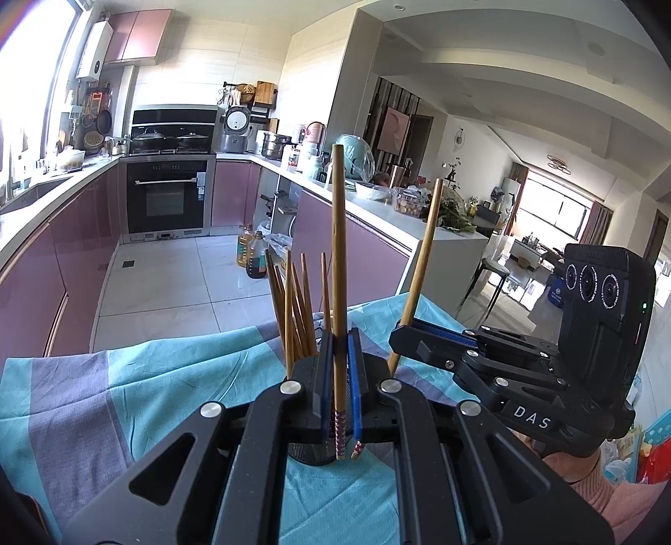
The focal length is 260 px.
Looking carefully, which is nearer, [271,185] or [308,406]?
[308,406]

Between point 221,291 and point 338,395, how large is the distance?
1.710m

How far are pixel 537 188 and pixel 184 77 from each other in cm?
702.6

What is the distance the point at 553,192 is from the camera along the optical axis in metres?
4.270

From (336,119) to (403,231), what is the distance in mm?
1317

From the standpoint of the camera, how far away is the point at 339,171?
11.4 cm

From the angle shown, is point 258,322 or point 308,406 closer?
point 308,406

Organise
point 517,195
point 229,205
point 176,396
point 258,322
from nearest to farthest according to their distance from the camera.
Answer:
point 176,396, point 258,322, point 229,205, point 517,195

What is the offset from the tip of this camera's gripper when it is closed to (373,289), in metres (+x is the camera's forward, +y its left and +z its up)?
(0.861, -0.138, -0.036)

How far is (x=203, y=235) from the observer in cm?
224.1

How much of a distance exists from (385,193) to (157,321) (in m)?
1.433

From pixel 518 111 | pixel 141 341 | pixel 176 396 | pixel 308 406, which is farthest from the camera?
pixel 518 111

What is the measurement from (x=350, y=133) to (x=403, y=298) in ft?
5.460

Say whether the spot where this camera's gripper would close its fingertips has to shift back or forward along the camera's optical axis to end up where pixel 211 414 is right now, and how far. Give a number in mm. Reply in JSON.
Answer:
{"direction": "back", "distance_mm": 69}

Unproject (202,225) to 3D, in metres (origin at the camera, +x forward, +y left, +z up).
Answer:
(2.184, 1.285, 0.432)

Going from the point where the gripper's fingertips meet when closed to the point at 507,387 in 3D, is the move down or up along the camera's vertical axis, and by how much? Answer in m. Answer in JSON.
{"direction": "down", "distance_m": 0.018}

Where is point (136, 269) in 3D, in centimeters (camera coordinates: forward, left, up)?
(153.3, 154.5, 1.2)

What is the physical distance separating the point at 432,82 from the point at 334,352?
160.70 inches

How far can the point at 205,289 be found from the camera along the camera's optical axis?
159.9 cm

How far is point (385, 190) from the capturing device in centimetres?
115.0

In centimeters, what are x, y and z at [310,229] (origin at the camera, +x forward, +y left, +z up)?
(136.5, 14.7, 22.1)

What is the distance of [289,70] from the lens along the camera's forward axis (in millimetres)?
2084

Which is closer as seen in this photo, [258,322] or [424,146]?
[258,322]

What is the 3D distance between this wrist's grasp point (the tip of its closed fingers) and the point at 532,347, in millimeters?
147

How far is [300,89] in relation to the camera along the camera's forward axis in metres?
1.936

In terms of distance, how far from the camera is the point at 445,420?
2.65 inches

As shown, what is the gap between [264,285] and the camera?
1.821m
